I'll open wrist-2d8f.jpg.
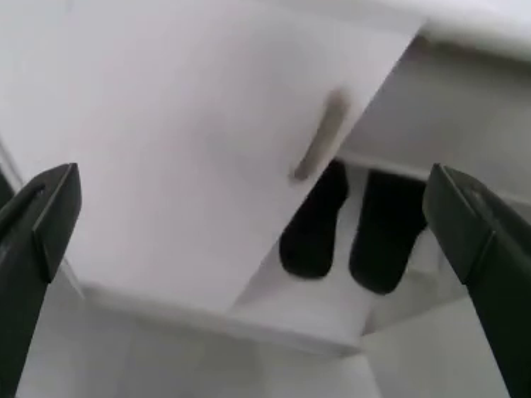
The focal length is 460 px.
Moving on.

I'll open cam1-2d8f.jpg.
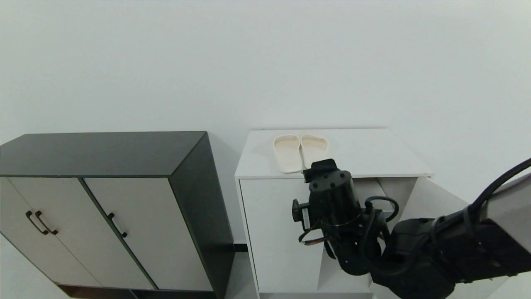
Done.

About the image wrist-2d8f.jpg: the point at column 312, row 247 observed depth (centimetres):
60
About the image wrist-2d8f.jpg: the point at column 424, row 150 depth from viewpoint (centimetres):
50
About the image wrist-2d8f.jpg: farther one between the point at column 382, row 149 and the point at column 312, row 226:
point at column 312, row 226
